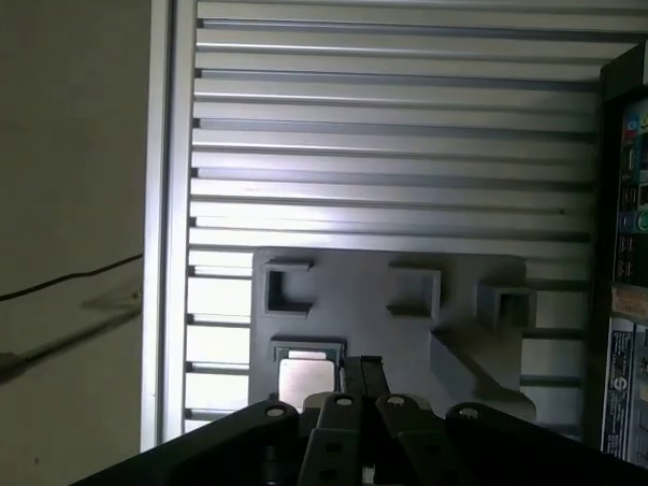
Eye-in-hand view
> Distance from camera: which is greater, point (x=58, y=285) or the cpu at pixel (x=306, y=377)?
Point (x=58, y=285).
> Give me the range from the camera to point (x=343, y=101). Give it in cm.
33.9 cm.
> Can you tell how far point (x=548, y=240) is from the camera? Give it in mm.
338 mm.
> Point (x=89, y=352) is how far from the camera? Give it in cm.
118.8 cm.
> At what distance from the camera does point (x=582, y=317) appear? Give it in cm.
33.9 cm.
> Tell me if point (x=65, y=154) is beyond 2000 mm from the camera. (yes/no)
No.
